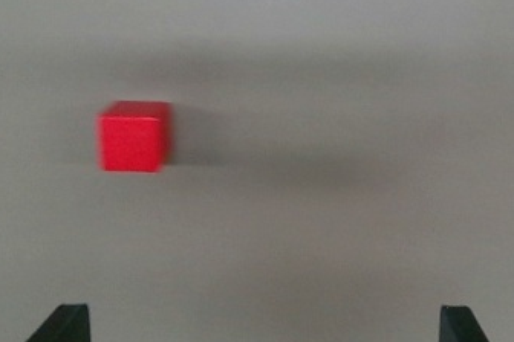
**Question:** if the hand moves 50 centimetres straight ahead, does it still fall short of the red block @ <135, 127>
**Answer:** No.

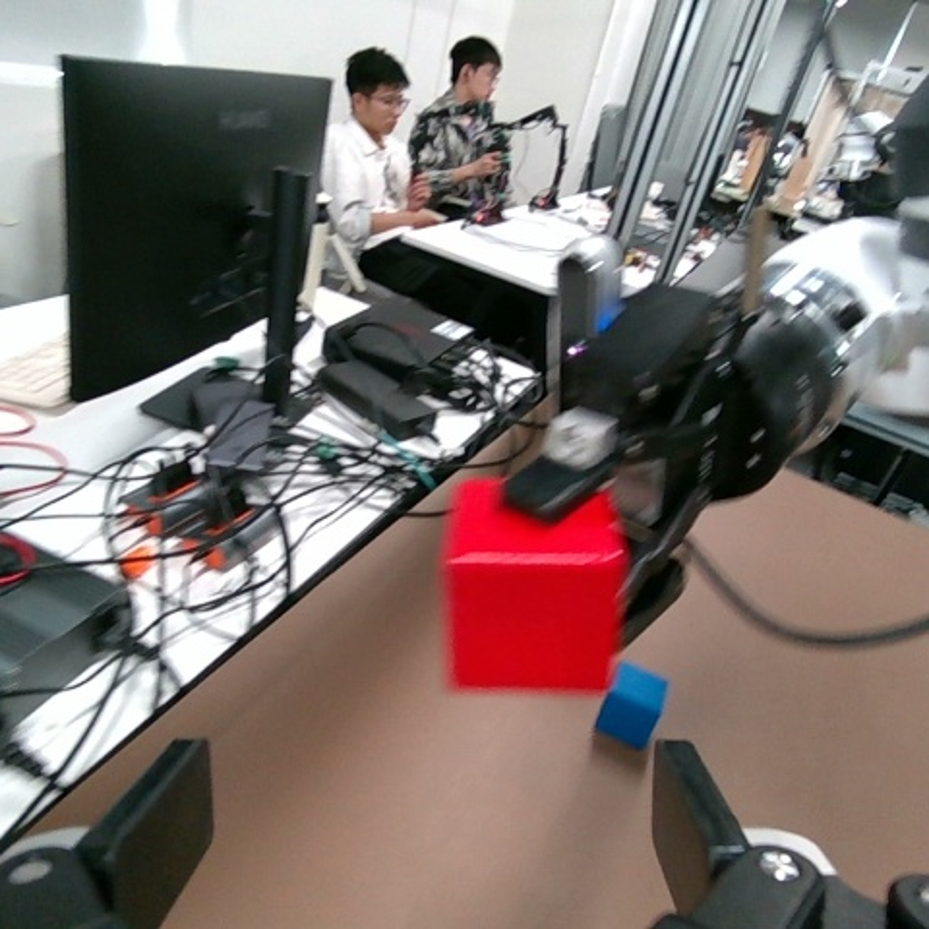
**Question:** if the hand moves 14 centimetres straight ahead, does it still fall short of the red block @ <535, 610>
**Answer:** No.

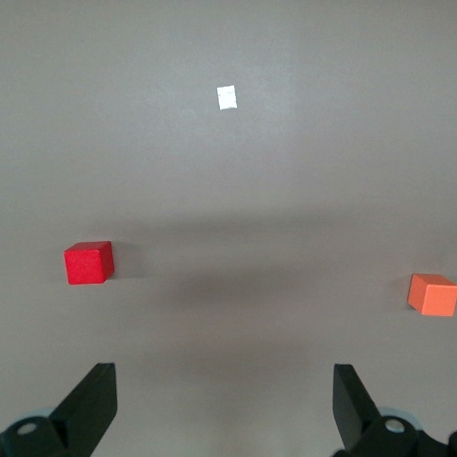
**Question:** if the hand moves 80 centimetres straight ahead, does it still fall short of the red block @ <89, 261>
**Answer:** No.

